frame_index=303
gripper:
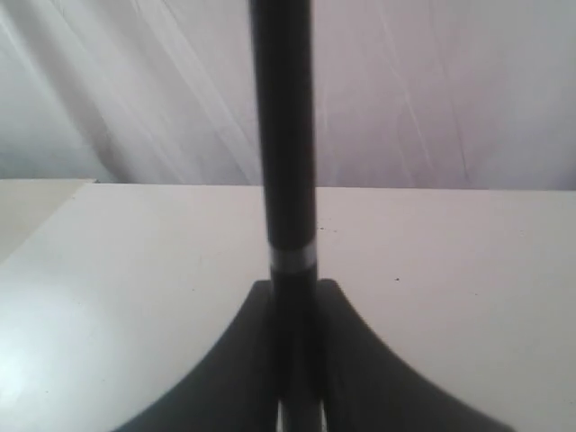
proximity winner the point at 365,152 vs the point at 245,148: the point at 365,152
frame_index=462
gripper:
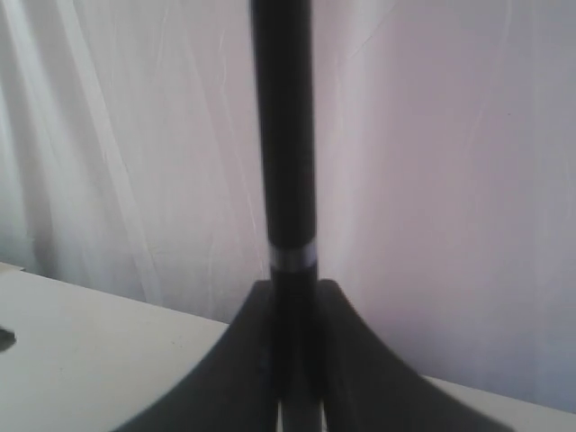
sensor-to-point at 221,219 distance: 34 inches
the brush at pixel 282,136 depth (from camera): 3 inches
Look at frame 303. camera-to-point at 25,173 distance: 55 inches
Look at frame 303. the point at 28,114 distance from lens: 43 inches
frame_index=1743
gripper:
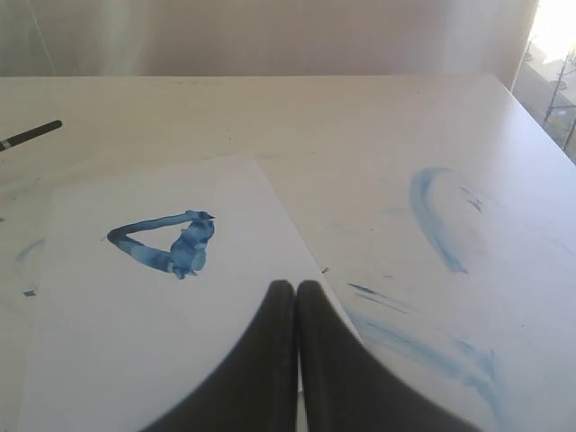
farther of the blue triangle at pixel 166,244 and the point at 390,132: the point at 390,132
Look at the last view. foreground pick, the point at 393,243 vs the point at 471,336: the point at 471,336
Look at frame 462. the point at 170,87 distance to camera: 32 inches
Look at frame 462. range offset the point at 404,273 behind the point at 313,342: 22 inches
